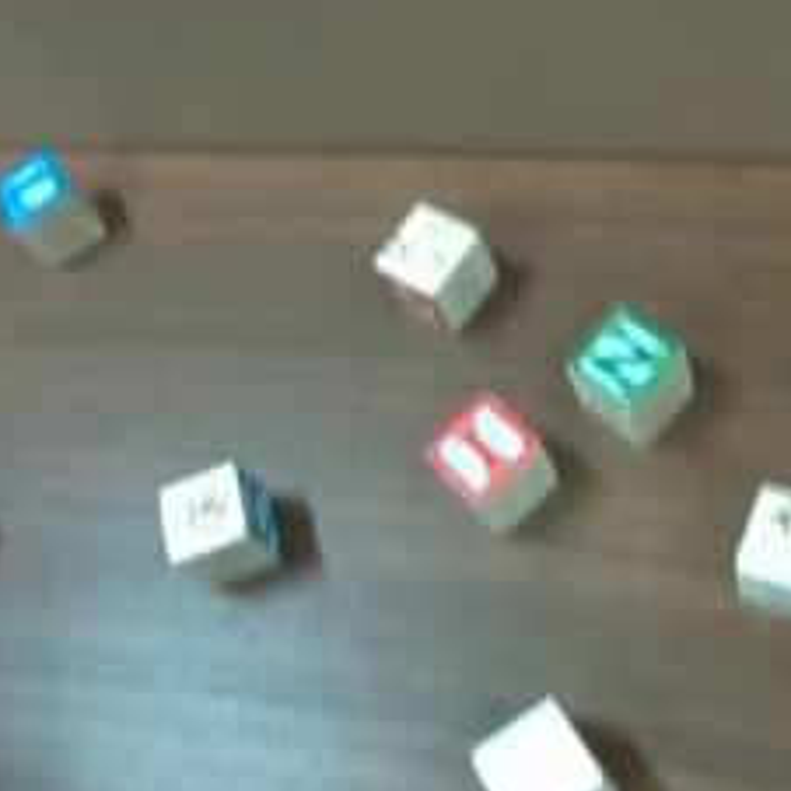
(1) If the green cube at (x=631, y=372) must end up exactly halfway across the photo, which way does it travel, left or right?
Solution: left
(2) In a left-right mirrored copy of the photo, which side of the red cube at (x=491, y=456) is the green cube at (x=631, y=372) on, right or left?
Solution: left
